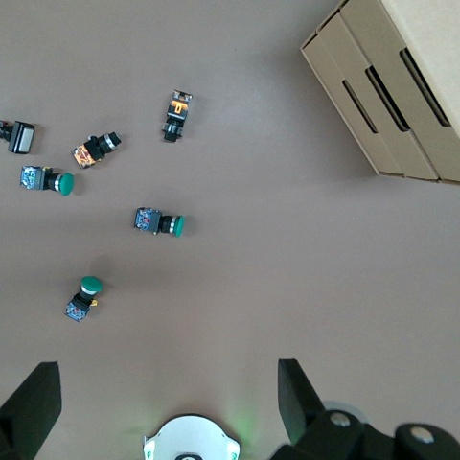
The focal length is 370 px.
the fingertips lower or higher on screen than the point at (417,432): higher
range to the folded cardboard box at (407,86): 38.3 cm
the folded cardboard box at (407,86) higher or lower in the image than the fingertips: higher
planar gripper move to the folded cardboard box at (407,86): right 23.6 cm / up 18.4 cm
